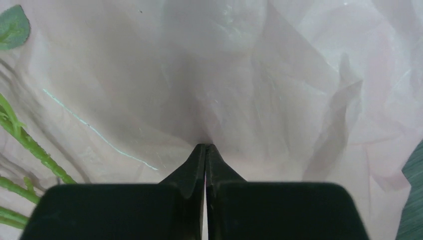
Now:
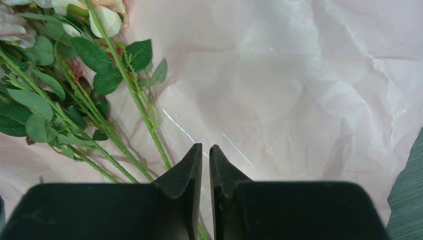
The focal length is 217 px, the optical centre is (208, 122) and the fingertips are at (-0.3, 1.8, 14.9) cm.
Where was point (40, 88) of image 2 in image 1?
out of view
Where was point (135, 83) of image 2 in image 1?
out of view
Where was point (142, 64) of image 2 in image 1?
out of view
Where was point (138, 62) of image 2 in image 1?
out of view
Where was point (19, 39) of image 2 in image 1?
out of view
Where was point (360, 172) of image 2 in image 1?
[371, 142]
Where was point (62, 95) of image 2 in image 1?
out of view
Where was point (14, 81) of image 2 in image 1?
out of view
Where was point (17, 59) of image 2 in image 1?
out of view
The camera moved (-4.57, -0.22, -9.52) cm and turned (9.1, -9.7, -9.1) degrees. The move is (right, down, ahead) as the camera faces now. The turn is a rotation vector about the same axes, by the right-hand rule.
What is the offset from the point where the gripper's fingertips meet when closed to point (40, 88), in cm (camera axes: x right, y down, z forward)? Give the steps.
Same point in image 1: out of view, so can't triangulate
Depth ≈ 23.6 cm
Right of the camera ≈ -18.6 cm
Down from the camera ≈ -3.7 cm
Offset = (right, down, depth) − fingertips = (-18.6, -3.7, 23.6) − (-0.3, 1.8, 14.9) = (-18.3, -5.5, 8.7) cm
Would the fingertips close on that exact spot? no
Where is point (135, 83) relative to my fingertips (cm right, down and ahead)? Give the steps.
Same point in image 1: out of view, so can't triangulate
Depth ≈ 23.7 cm
Right of the camera = (x − centre x) × depth ÷ focal length = (135 − 208) × 23.7 ÷ 217 = -8.0 cm
Down from the camera = (y − centre y) × depth ÷ focal length = (83 − 122) × 23.7 ÷ 217 = -4.3 cm
Offset = (right, down, depth) − fingertips = (-8.0, -4.3, 23.7) − (-0.3, 1.8, 14.9) = (-7.7, -6.1, 8.8) cm
Would the fingertips close on that exact spot? no
